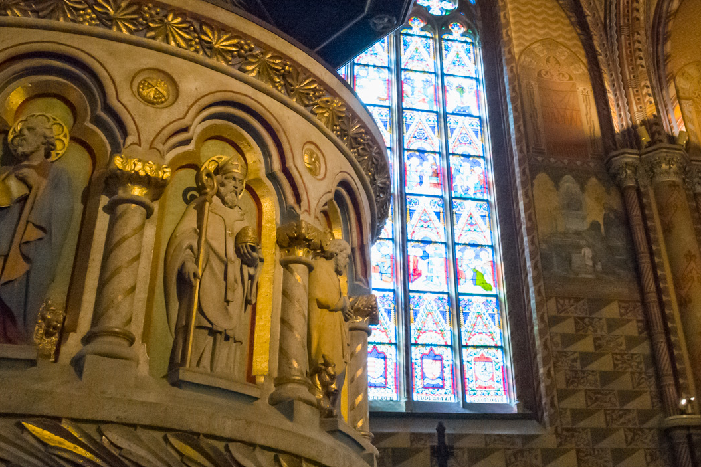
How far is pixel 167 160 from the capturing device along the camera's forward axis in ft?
10.4

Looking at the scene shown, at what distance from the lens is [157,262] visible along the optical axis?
309 cm

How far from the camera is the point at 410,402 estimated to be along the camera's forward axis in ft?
29.1

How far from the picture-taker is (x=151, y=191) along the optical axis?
306 cm

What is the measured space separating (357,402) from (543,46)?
871cm

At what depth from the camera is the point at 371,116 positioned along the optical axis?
4034 mm

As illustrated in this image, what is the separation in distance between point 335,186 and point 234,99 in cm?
60

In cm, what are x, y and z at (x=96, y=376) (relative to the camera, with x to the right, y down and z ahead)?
(-72, 41, 271)

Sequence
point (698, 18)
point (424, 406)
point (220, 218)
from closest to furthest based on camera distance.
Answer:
point (220, 218) < point (424, 406) < point (698, 18)

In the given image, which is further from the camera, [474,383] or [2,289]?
[474,383]

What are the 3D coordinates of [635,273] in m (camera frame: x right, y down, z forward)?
(3.31, 0.48, 9.96)

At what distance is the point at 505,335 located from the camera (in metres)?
9.58

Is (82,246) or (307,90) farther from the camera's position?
(307,90)

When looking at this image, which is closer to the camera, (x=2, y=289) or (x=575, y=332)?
(x=2, y=289)

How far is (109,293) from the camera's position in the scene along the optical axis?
287cm

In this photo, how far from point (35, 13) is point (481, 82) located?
28.4 feet

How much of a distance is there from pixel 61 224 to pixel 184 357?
0.59 m

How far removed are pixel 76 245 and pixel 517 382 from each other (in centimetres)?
699

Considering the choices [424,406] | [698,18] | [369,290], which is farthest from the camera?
[698,18]

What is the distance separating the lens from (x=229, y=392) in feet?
9.77

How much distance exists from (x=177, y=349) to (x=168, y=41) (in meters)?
1.15

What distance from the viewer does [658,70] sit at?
11.5 m

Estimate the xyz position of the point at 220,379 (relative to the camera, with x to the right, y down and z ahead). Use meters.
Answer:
(-0.40, 0.46, 2.95)
